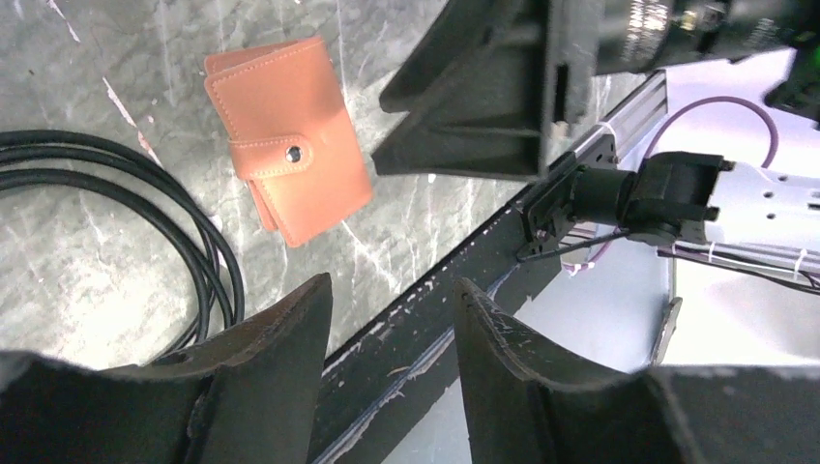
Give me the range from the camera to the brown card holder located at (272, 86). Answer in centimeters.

22.6 centimeters

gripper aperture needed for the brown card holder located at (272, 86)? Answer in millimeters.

75 millimeters

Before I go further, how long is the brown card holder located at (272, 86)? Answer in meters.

0.113 meters

